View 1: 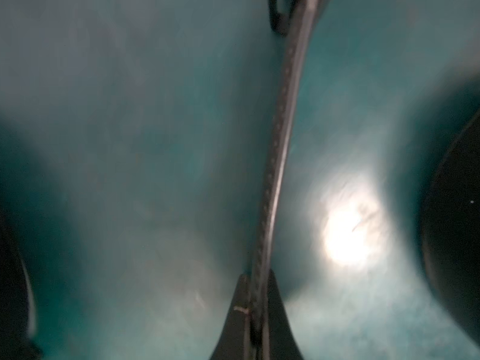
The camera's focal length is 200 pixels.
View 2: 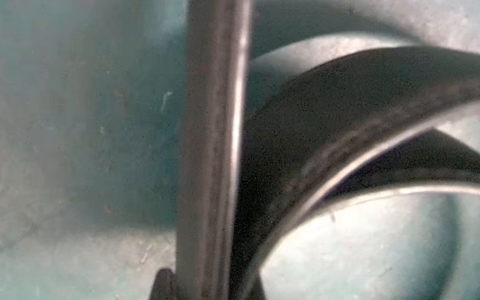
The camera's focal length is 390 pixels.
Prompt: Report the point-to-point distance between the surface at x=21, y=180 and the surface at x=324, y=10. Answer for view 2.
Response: ~9.7 centimetres

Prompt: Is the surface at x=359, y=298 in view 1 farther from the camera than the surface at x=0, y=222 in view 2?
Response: nope

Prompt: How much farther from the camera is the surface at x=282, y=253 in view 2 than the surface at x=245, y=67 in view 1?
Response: 4.9 centimetres

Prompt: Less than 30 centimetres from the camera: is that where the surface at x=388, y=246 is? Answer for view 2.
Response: yep

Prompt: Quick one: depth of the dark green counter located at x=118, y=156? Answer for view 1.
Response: ~9.8 centimetres

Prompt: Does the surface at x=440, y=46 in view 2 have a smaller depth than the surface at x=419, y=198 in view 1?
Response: nope

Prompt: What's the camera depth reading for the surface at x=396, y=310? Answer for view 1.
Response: ~9.1 centimetres

